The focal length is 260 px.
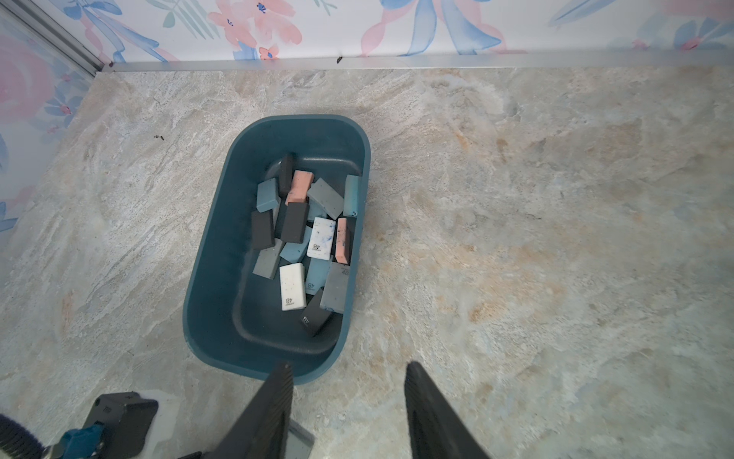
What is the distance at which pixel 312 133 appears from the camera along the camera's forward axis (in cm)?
30.1

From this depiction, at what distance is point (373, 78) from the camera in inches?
14.24

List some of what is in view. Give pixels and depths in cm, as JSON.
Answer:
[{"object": "storage box", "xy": [214, 277], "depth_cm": 27.5}]

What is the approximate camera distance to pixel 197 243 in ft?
1.131

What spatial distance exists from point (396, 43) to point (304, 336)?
0.389 m

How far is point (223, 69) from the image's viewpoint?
44.8cm

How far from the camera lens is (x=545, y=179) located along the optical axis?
27.5 centimetres

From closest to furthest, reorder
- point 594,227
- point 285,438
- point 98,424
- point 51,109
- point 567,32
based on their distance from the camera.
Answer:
1. point 285,438
2. point 98,424
3. point 594,227
4. point 567,32
5. point 51,109

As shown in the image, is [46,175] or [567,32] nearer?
[567,32]

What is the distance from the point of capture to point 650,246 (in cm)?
23.9

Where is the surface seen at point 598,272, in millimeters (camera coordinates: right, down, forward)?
(233, 37, 241)

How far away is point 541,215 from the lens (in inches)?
10.46

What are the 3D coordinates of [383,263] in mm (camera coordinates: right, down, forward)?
(37, 35, 285)

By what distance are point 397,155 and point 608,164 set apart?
0.717 ft

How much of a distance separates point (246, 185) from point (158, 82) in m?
0.327

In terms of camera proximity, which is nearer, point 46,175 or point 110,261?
point 110,261

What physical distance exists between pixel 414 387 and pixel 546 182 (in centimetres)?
28.6

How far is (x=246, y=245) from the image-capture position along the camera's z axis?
316 mm
